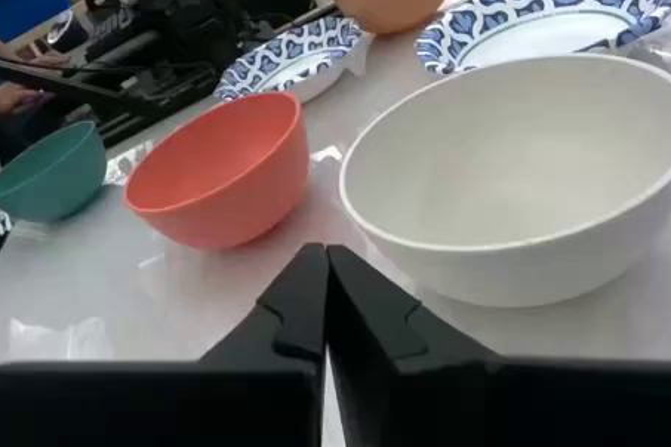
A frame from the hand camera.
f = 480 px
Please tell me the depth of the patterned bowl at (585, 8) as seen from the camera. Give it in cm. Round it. 38 cm.
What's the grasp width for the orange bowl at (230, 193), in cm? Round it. 12 cm.
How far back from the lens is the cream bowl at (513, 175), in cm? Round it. 27 cm.
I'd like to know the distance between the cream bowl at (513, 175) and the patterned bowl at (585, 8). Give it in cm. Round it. 22 cm.
